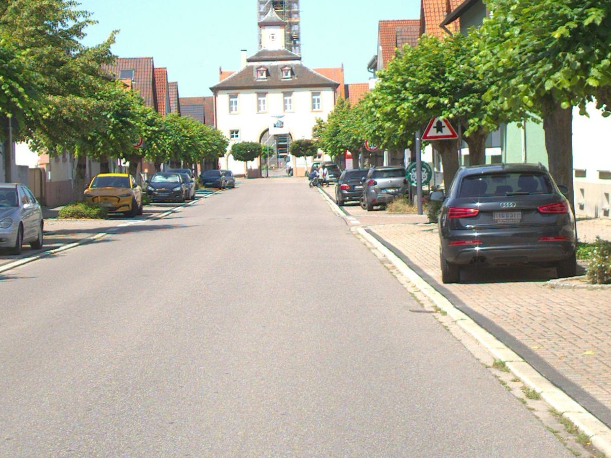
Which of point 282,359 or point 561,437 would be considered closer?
point 561,437

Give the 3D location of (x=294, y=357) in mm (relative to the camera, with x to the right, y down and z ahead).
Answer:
(-91, 1049, 14629)

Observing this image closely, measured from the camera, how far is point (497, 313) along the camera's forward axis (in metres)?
19.2

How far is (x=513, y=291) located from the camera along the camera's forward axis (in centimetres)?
2232

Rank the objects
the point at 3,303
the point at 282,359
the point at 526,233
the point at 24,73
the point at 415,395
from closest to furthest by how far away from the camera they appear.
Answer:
the point at 415,395
the point at 282,359
the point at 3,303
the point at 526,233
the point at 24,73

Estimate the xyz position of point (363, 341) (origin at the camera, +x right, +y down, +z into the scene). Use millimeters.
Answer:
(519, 1009, 16032)

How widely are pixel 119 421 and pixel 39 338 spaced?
6.23m

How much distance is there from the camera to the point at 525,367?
14015 mm

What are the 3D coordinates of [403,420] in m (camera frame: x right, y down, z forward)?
(0.60, 1.17, 10.94)

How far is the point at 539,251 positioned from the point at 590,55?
10.7ft

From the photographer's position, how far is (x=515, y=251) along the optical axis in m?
23.4

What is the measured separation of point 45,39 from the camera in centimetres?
4421

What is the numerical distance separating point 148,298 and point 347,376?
853 centimetres

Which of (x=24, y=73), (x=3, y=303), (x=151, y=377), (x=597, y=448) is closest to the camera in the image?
(x=597, y=448)

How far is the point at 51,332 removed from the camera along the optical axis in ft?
57.0

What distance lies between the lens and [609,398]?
1199 centimetres

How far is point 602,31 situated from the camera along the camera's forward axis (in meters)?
20.9

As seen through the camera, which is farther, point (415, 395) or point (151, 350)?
point (151, 350)

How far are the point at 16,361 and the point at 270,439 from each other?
492cm

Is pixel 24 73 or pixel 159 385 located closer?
pixel 159 385

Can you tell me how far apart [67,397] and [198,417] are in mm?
1219

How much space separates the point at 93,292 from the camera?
75.9 feet

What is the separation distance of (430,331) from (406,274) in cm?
939
